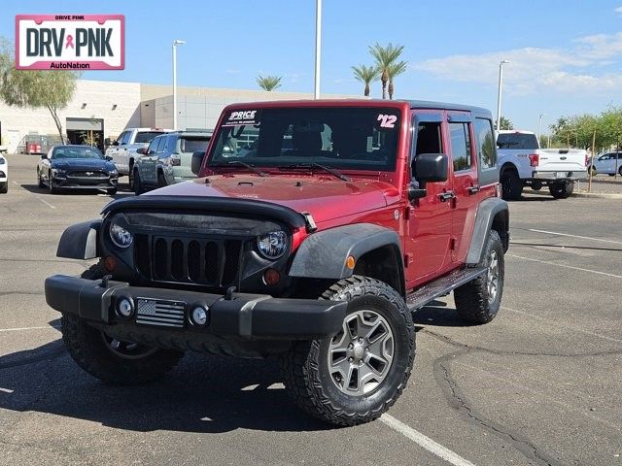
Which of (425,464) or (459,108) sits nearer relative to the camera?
(425,464)

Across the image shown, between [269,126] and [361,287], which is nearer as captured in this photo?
[361,287]

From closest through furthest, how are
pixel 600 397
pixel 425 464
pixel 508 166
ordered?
pixel 425 464
pixel 600 397
pixel 508 166

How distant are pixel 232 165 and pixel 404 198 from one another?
1.39 meters

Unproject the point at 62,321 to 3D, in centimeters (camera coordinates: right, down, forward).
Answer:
(-161, 58, 463)

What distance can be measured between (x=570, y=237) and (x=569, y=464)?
10.8 meters

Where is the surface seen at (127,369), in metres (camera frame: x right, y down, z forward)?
(-1.23, 0.92, 4.80)

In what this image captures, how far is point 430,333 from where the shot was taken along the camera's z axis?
6.41 m

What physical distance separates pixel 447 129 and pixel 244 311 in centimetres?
294

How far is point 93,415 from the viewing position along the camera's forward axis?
4309mm

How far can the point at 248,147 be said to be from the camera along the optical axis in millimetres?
5574

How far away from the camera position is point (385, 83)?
45969 millimetres

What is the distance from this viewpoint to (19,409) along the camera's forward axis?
173 inches

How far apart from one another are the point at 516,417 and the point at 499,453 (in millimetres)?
579

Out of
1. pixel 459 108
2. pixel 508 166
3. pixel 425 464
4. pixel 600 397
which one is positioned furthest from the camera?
pixel 508 166

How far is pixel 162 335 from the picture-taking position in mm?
3904

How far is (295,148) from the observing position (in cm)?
533

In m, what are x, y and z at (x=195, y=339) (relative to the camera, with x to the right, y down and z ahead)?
(-0.62, 0.57, 3.83)

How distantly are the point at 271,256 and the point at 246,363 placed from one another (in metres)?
1.72

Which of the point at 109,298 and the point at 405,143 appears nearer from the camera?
the point at 109,298

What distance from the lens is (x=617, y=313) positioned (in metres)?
7.40

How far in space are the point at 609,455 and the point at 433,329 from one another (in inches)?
109

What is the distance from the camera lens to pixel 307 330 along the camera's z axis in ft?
11.9
